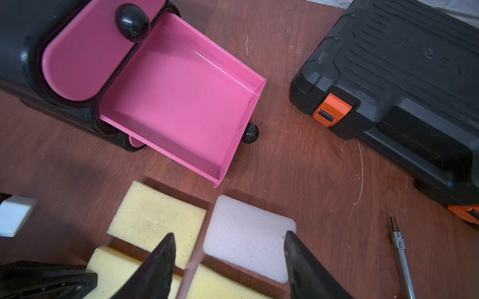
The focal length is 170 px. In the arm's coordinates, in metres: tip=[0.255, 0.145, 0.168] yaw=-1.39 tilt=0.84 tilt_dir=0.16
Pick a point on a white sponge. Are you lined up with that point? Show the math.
White sponge: pixel (249, 233)
Going straight down, the gripper lands at: (229, 228)
Error right in the picture ≈ 0.027 m
Error up in the picture ≈ -0.005 m
Picture right, in the arm's axes = (cos(yaw), sin(yaw)) = (cos(-1.39), sin(-1.39)) = (0.180, -0.984)
Picture up, in the arm's axes = (-sin(yaw), cos(yaw)) = (0.984, 0.180)
Move = error right × picture right + error up × picture up = 0.027 × (0.180, -0.984) + (-0.005) × (0.984, 0.180) = (0.000, -0.027) m
Target = tip + move = (0.255, 0.145) + (0.000, -0.027) = (0.255, 0.118) m
Distance to move = √(0.000² + (-0.027)²) = 0.027 m
Lined up (within 0.02 m)? 0.027 ≥ 0.02, so no
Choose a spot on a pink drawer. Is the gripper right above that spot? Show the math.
Pink drawer: pixel (176, 98)
Going straight down, the gripper lands at: (229, 228)
Error right in the picture ≈ -0.078 m
Error up in the picture ≈ 0.160 m
Picture right, in the arm's axes = (cos(yaw), sin(yaw)) = (cos(-1.39), sin(-1.39)) = (0.180, -0.984)
Picture up, in the arm's axes = (-sin(yaw), cos(yaw)) = (0.984, 0.180)
Move = error right × picture right + error up × picture up = -0.078 × (0.180, -0.984) + 0.160 × (0.984, 0.180) = (0.143, 0.106) m
Target = tip + move = (0.255, 0.145) + (0.143, 0.106) = (0.398, 0.251) m
Distance to move = √(0.143² + 0.106²) = 0.178 m
Lined up (within 0.02 m)? 0.178 ≥ 0.02, so no
